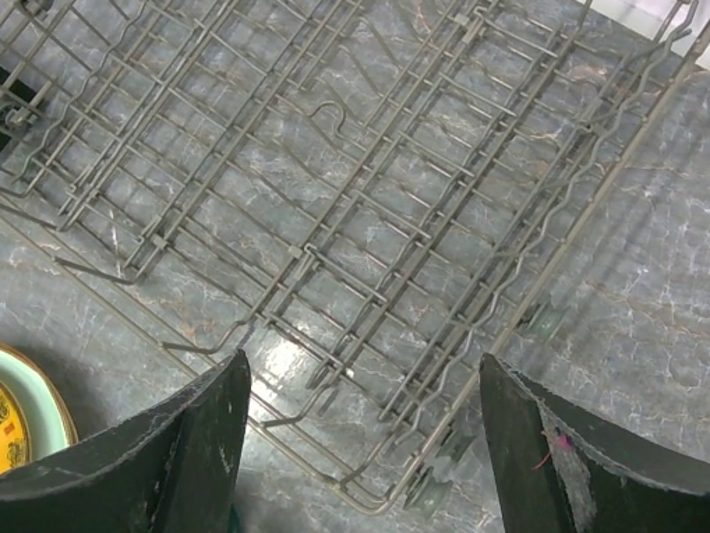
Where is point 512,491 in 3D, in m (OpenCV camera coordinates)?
(0.034, 0.049, 0.114)

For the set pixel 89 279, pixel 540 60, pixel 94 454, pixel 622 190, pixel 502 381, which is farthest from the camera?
pixel 89 279

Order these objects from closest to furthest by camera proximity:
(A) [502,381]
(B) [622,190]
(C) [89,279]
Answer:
(A) [502,381], (B) [622,190], (C) [89,279]

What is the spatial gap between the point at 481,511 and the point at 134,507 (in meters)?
0.34

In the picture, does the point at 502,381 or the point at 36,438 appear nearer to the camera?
the point at 502,381

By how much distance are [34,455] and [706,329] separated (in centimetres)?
49.9

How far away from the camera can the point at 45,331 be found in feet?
1.52

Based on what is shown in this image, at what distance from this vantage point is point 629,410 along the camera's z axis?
366mm

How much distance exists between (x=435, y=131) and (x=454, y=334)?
16.3 centimetres

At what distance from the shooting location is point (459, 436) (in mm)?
378

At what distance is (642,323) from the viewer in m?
0.38

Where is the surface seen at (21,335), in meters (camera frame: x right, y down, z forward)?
(-0.284, 0.059, 0.467)

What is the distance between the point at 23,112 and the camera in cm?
48.4

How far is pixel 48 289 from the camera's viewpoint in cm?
47.3

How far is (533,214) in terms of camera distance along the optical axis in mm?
412

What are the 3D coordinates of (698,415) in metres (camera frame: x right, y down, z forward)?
(0.235, 0.101, 0.358)

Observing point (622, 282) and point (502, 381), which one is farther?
point (622, 282)

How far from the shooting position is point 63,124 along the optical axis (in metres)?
0.51

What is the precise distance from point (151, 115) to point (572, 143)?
1.158ft

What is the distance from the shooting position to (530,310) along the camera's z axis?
15.45 inches

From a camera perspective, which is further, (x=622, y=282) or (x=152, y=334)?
(x=152, y=334)

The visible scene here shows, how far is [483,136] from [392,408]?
220 mm
